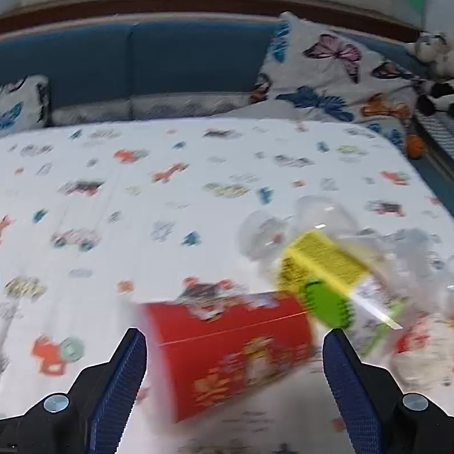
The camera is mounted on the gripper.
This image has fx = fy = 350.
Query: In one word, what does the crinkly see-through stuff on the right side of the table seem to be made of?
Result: Plastic
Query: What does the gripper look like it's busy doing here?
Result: Reaching for a package, probably to pick it up
Query: Say which is more distant from the camera: the yellow-green carton at pixel (x=319, y=275) or the object at pixel (x=233, y=360).
Result: yellow-green carton
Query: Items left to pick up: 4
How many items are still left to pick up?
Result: 4 items
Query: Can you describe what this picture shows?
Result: A two-fingered gripper is reaching toward a red package on a table with a vehicle-patterned white cover, with a yellow and green package and clear plastic beside it and a blue seat with a butterfly pillow behind.
Query: Teleop here, how wide is the object at pixel (x=233, y=360) so I can set the jaws (centimetres)? Leave out the unit.
Result: 6.1
